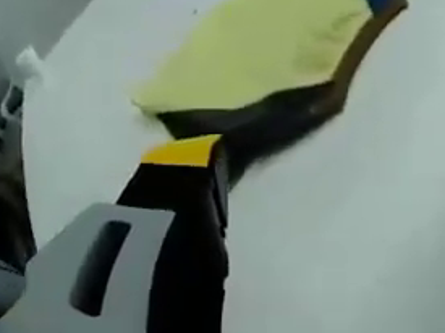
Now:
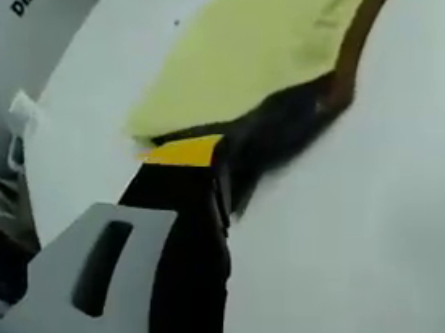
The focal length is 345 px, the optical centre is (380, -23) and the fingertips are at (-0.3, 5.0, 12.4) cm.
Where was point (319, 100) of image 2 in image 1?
[314, 103]
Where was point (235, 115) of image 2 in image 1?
[238, 105]
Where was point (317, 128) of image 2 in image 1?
[310, 127]
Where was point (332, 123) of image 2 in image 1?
[323, 125]
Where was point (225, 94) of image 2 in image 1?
[231, 85]
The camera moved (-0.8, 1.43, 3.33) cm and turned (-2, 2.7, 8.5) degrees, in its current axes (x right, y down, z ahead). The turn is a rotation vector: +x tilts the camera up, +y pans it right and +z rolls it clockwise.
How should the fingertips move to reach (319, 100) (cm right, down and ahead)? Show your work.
Same point in image 1: (314, 103)
Lens distortion: small
With the camera's turn undone = (314, 103) rotated by (2, -2.7, -8.5) degrees = (316, 100)
Shift in x = 316 - 319 = -3 px, too small to triangulate
Estimated depth ~ 23.2 cm
Right of the camera ~ -4.3 cm
Down from the camera ~ 8.7 cm
From the fingertips = (right, down, depth) - fingertips = (-4.3, 8.7, 23.2) - (-0.3, 5.0, 12.4) = (-4.0, 3.7, 10.8) cm
Would the fingertips close on that exact spot? no
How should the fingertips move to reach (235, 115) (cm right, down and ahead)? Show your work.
Same point in image 1: (238, 105)
Lens distortion: too large to triangulate
Estimated depth ~ 24.7 cm
Right of the camera ~ -11.8 cm
Down from the camera ~ 11.2 cm
From the fingertips = (right, down, depth) - fingertips = (-11.8, 11.2, 24.7) - (-0.3, 5.0, 12.4) = (-11.5, 6.2, 12.3) cm
Would the fingertips close on that exact spot? no
